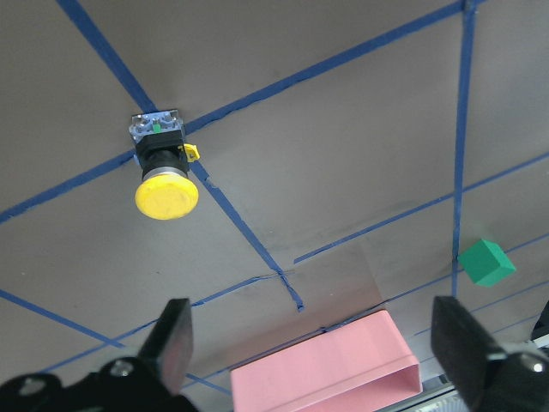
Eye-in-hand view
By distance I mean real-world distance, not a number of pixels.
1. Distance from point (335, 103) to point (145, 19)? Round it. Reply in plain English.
The 3D distance between point (145, 19) and point (335, 103) comes to 15 centimetres.
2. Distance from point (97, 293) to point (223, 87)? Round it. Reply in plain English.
The 3D distance between point (223, 87) and point (97, 293) comes to 28 centimetres.
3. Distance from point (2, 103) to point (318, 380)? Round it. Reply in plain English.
The 3D distance between point (318, 380) and point (2, 103) comes to 57 centimetres.
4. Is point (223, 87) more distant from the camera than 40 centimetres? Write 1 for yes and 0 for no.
0
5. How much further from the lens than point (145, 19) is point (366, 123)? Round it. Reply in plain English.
Relative to point (145, 19), point (366, 123) is further back by 11 centimetres.
